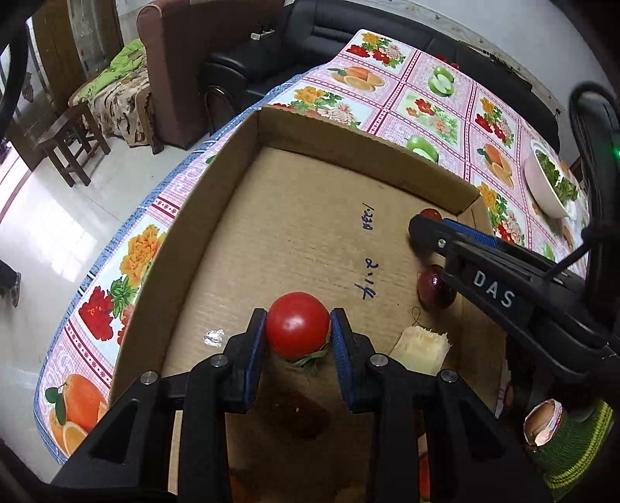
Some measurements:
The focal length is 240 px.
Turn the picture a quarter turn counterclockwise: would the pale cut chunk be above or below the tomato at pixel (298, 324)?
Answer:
above
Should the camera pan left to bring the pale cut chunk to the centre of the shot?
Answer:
no
